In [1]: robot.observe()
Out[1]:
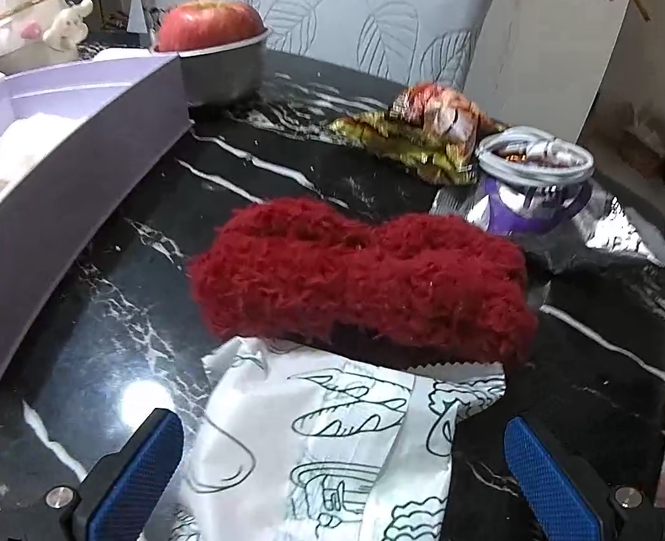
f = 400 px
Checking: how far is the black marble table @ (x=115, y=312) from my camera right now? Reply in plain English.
In camera coordinates, the black marble table @ (x=115, y=312) has a depth of 16 centimeters.
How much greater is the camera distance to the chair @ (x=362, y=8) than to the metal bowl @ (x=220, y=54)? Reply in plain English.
The additional distance from the camera to the chair @ (x=362, y=8), beyond the metal bowl @ (x=220, y=54), is 18 centimeters.
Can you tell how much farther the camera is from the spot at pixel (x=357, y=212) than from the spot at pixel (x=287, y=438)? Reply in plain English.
The spot at pixel (x=357, y=212) sits deeper in the scene than the spot at pixel (x=287, y=438), by 12 centimeters.
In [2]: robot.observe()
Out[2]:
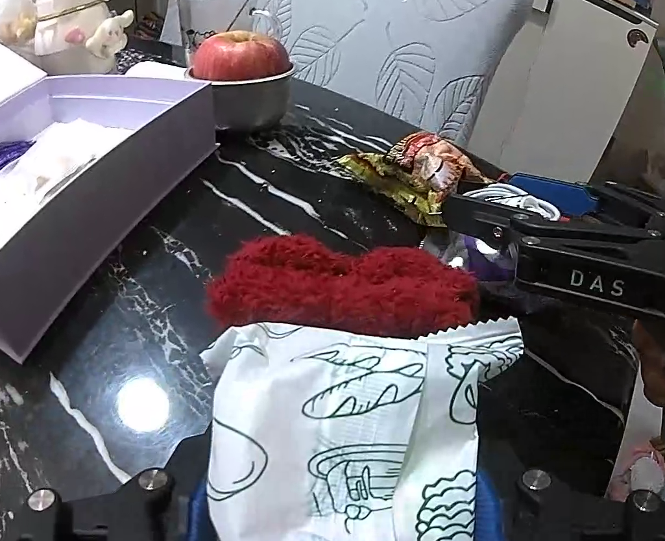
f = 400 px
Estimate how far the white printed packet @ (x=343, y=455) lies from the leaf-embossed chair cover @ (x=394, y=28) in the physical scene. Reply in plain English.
The direct distance between the leaf-embossed chair cover @ (x=394, y=28) and the white printed packet @ (x=343, y=455) works out to 53 centimeters.
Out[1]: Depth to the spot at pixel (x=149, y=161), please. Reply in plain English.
The distance between the lens and the spot at pixel (x=149, y=161) is 23 centimeters.
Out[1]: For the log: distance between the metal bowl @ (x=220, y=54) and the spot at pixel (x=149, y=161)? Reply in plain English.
distance from the metal bowl @ (x=220, y=54) to the spot at pixel (x=149, y=161) is roughly 9 centimeters
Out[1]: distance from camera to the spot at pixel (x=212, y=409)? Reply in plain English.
The spot at pixel (x=212, y=409) has a depth from the camera of 8 centimeters.
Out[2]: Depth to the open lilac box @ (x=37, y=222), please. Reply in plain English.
From where the picture was taken, the open lilac box @ (x=37, y=222) is about 15 centimeters away.
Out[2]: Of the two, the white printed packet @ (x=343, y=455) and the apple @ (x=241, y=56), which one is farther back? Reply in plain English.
Of the white printed packet @ (x=343, y=455) and the apple @ (x=241, y=56), the more remote from the camera is the apple.
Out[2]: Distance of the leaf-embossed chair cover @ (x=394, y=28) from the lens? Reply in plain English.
The camera's distance to the leaf-embossed chair cover @ (x=394, y=28) comes out to 45 centimeters.
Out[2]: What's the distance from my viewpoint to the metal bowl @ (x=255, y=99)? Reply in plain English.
The metal bowl @ (x=255, y=99) sits 29 centimeters from the camera.
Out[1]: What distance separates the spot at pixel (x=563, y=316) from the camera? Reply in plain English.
The camera is separated from the spot at pixel (x=563, y=316) by 17 centimeters.
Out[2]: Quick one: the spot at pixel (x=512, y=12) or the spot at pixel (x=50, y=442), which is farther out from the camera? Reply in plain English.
Between the spot at pixel (x=50, y=442) and the spot at pixel (x=512, y=12), the object deeper in the scene is the spot at pixel (x=512, y=12).
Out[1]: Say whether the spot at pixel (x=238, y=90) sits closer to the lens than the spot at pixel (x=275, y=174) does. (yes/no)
No.
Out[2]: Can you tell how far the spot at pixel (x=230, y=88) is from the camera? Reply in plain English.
The photo places the spot at pixel (x=230, y=88) at a depth of 27 centimeters.
